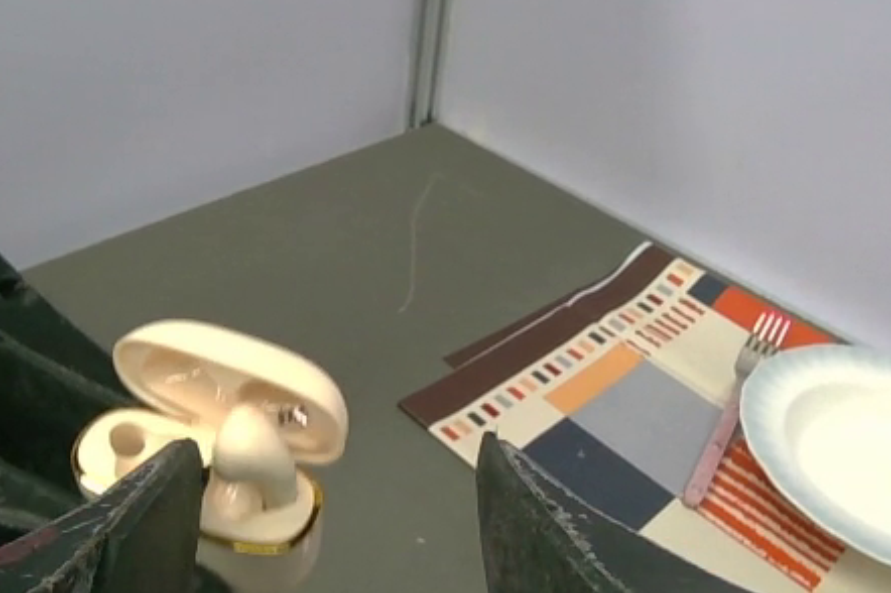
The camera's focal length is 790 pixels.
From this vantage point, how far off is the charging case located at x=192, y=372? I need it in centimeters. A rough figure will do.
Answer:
17
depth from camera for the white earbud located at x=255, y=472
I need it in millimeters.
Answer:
148
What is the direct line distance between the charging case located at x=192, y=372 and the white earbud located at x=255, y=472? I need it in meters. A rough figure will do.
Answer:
0.03
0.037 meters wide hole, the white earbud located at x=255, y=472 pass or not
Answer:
yes
